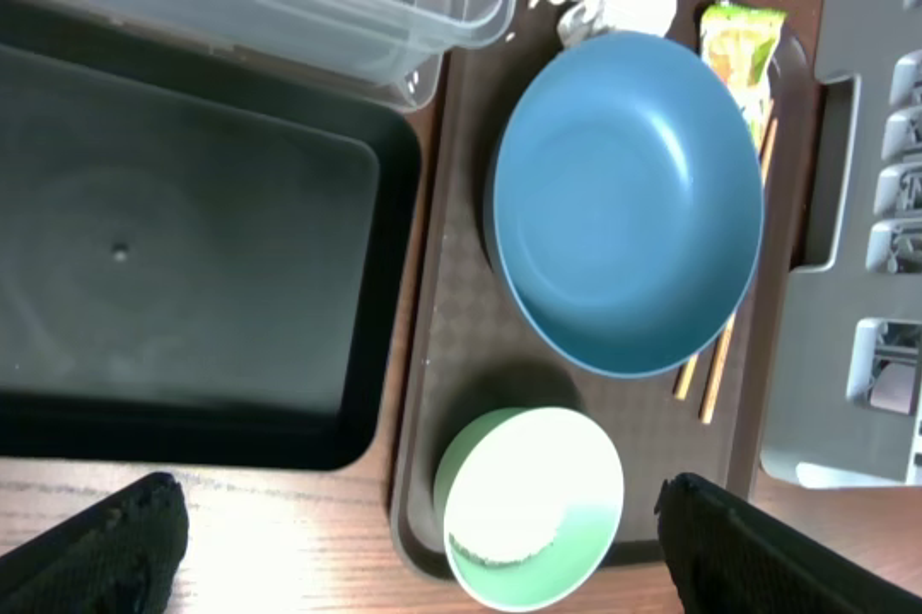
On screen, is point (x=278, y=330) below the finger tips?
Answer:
no
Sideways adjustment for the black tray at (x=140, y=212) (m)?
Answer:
0.138 left
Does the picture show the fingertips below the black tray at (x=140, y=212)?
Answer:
yes
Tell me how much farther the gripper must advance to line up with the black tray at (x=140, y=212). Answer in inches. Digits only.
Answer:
7.7
